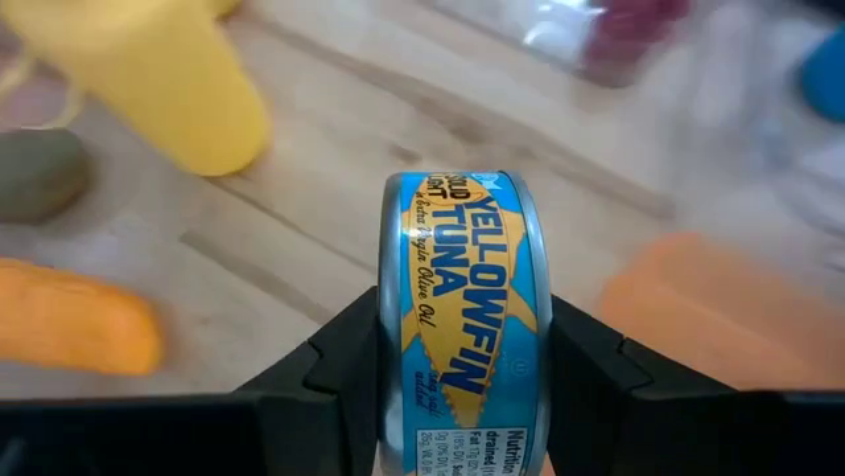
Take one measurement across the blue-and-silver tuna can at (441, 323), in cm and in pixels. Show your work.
Physical size: about 3.3 cm
Endpoints: (382, 323), (549, 323)
Size in pixels = 549 - 382 = 167 px
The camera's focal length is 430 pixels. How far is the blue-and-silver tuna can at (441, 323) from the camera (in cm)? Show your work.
Distance = focal length * physical size / size in pixels = 430 * 3.3 / 167 = 8.5 cm
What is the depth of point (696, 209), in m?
0.294
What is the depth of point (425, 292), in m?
0.083
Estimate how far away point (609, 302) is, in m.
0.277
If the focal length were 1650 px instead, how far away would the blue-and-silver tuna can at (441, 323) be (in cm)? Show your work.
Distance = focal length * physical size / size in pixels = 1650 * 3.3 / 167 = 32.6 cm
